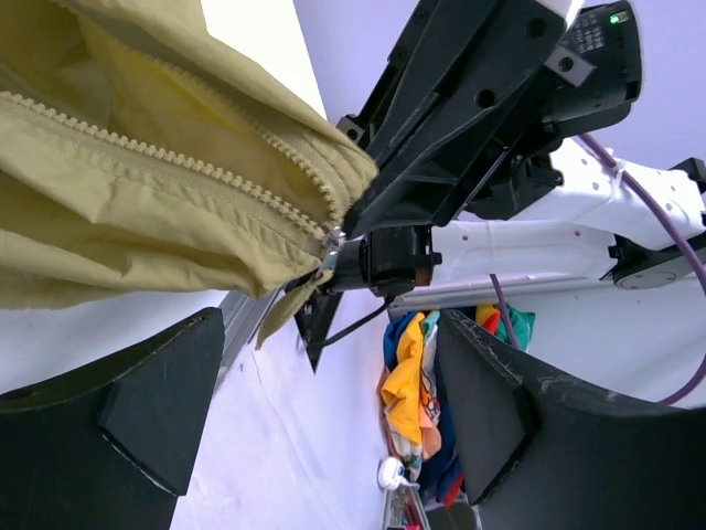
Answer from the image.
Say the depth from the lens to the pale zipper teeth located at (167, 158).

~5.2 in

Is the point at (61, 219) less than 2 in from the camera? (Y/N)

N

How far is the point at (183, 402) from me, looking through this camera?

~4.4 in

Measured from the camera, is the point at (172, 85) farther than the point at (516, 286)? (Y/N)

N

